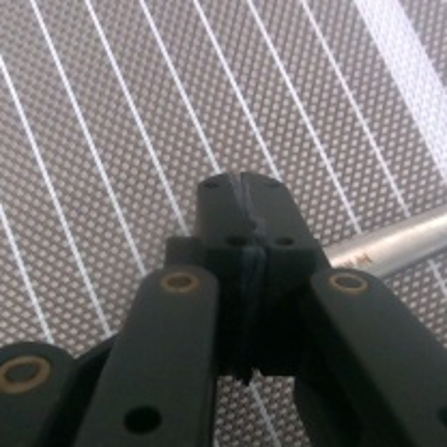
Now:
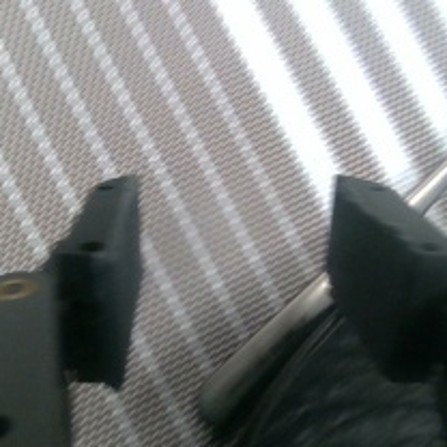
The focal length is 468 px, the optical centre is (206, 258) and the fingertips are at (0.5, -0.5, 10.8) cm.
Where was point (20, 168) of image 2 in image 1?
[118, 172]
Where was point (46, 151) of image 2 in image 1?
[148, 151]
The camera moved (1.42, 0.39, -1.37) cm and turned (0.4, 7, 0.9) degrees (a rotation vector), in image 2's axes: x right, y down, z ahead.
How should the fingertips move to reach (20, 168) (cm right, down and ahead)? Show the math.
Match in image 1: (118, 172)
Lens distortion: small
With the camera's turn undone = (118, 172) rotated by (-0.4, -7, -0.9) degrees = (56, 175)
Disparity in x = 56 - 20 = 36 px
Pixels from centre = 56 - 206 = -150 px
Depth = (focal length * move right - pixels from centre * move ahead) / disparity = (468 * 1.42 - (-150) * (-1.37)) / 36 = (664.56 - 205.5) / 36 = 459.06 / 36 = 12.8 cm
Right of the camera = (x - centre x) * depth / focal length = (20 - 206) * 12.8 / 468 = -5.1 cm
Down from the camera = (y - centre y) * depth / focal length = (168 - 258) * 12.8 / 468 = -2.5 cm
Offset = (right, down, depth) - fingertips = (-5.1, -2.5, 12.8) - (0.5, -0.5, 10.8) = (-5.6, -2.0, 2.0) cm
Between the fingers? no
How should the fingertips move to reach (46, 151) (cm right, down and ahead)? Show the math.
Match in image 1: (148, 151)
Lens distortion: small
With the camera's turn undone = (148, 151) rotated by (-0.4, -7, -0.9) degrees = (87, 153)
Disparity in x = 87 - 46 = 41 px
Pixels from centre = 87 - 206 = -119 px
Depth = (focal length * move right - pixels from centre * move ahead) / disparity = (468 * 1.42 - (-119) * (-1.37)) / 41 = (664.56 - 163.03) / 41 = 501.53 / 41 = 12.2 cm
Right of the camera = (x - centre x) * depth / focal length = (46 - 206) * 12.2 / 468 = -4.2 cm
Down from the camera = (y - centre y) * depth / focal length = (151 - 258) * 12.2 / 468 = -2.8 cm
Offset = (right, down, depth) - fingertips = (-4.2, -2.8, 12.2) - (0.5, -0.5, 10.8) = (-4.7, -2.3, 1.4) cm
Between the fingers? no
